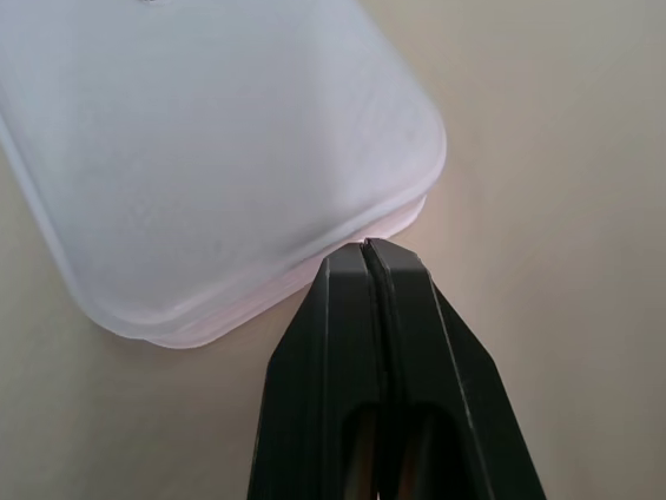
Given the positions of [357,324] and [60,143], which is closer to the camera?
[357,324]

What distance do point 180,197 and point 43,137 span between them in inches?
1.20

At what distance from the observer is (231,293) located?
0.286 ft

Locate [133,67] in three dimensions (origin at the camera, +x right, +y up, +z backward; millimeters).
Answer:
(-43, 39, -98)

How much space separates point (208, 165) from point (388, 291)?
4.8cm

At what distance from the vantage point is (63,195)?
88 millimetres

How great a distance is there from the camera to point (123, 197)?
0.089 metres

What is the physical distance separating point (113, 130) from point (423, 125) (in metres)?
0.067

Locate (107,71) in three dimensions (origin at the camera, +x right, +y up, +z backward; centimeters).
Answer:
(-4.8, 3.8, -9.7)

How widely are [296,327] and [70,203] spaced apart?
5.2 centimetres

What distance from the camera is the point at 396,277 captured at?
0.071 metres

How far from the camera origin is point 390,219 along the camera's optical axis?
0.106m

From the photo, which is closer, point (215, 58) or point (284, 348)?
point (284, 348)

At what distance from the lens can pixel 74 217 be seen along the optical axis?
0.086m

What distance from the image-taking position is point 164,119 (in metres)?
0.096

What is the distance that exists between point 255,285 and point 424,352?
0.040m

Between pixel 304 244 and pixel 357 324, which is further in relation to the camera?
pixel 304 244

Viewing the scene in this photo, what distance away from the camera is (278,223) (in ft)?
0.304

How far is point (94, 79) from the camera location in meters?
0.096

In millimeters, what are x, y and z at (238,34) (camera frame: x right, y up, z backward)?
(-22, 50, -106)
